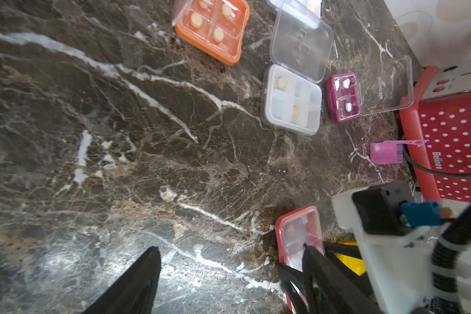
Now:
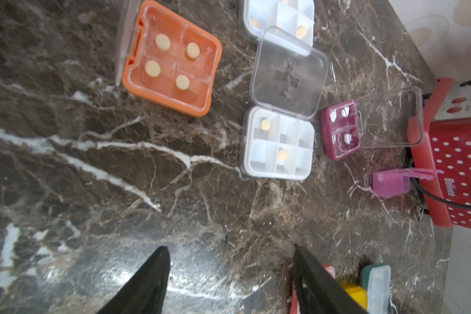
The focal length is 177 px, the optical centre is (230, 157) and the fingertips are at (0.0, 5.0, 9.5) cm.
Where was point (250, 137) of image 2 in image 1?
[270, 89]
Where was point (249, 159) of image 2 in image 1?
[270, 108]
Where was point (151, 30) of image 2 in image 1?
out of view
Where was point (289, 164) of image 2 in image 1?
[301, 120]
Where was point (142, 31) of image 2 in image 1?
out of view
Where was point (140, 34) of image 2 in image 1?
out of view
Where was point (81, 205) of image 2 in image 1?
[137, 125]
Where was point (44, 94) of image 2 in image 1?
[114, 29]
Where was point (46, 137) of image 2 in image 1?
[114, 64]
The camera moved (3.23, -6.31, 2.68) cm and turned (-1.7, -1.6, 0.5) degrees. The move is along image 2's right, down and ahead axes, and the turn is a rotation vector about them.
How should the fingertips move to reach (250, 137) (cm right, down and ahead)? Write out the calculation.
In image 1: (270, 89)
Lens distortion: small
With the camera's turn undone = (270, 89) rotated by (1.7, 1.6, -0.5) degrees = (275, 82)
Disparity in y = 82 − 137 = -55 px
Pixels from centre = 82 − 157 = -75 px
Depth = (focal length × move down − pixels from centre × move ahead) ÷ disparity = (177 × (-6.31) − (-75) × 2.68) ÷ (-55) = (-1116.87 − (-201)) ÷ (-55) = -915.87 ÷ (-55) = 16.7 cm
Right of the camera = (x − centre x) × depth ÷ focal length = (250 − 230) × 16.7 ÷ 177 = 1.9 cm
Down from the camera = (y − centre y) × depth ÷ focal length = (137 − 157) × 16.7 ÷ 177 = -1.9 cm
Offset = (right, down, depth) − fingertips = (1.9, -1.9, 16.7) − (0.0, 5.0, 9.5) = (1.9, -6.9, 7.2) cm
Between the fingers? no
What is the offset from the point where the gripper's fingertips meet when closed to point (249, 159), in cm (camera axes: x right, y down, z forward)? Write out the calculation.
In image 1: (270, 108)
Lens distortion: small
With the camera's turn undone = (270, 108) rotated by (1.7, 1.6, -0.5) degrees = (275, 102)
Disparity in y = 102 − 159 = -57 px
Pixels from centre = 102 − 157 = -55 px
Depth = (focal length × move down − pixels from centre × move ahead) ÷ disparity = (177 × (-6.31) − (-55) × 2.68) ÷ (-57) = (-1116.87 − (-147.4)) ÷ (-57) = -969.47 ÷ (-57) = 17.0 cm
Right of the camera = (x − centre x) × depth ÷ focal length = (249 − 230) × 17.0 ÷ 177 = 1.8 cm
Down from the camera = (y − centre y) × depth ÷ focal length = (159 − 157) × 17.0 ÷ 177 = 0.2 cm
Offset = (right, down, depth) − fingertips = (1.8, 0.2, 17.0) − (0.0, 5.0, 9.5) = (1.8, -4.8, 7.5) cm
Between the fingers? no
